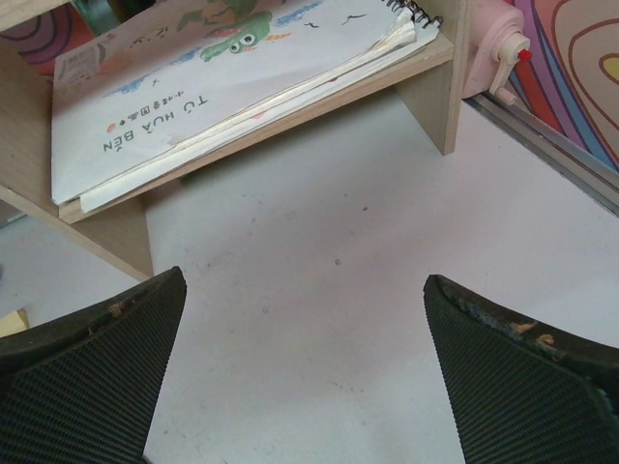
Which has the larger distance to the camera, pixel (284, 321) or pixel (477, 365)? Reply in plain English. -> Of the pair pixel (284, 321) and pixel (477, 365), the one farther out is pixel (284, 321).
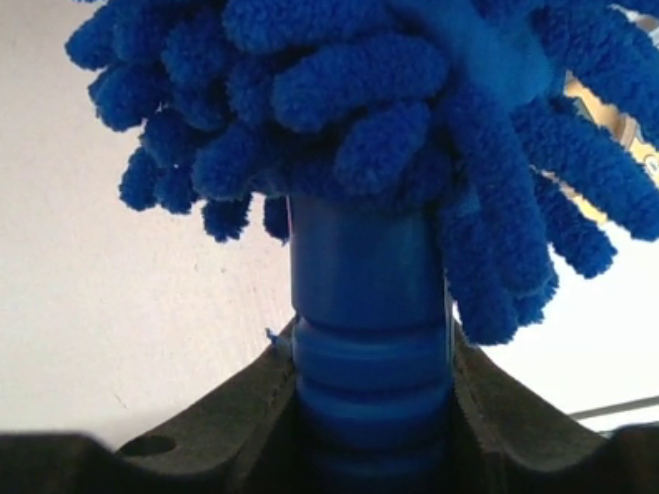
Which has the larger distance to the camera, pixel (257, 380) or pixel (643, 380)? Reply in plain English. -> Of the pair pixel (257, 380) and pixel (643, 380), the one farther out is pixel (643, 380).
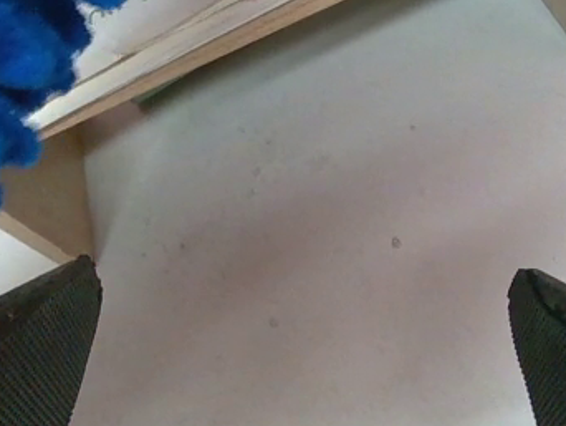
Which has the larger distance to the camera, pixel (57, 4) or pixel (527, 411)? Reply in plain English. -> Of the pair pixel (57, 4) and pixel (527, 411), the one farther out is pixel (527, 411).
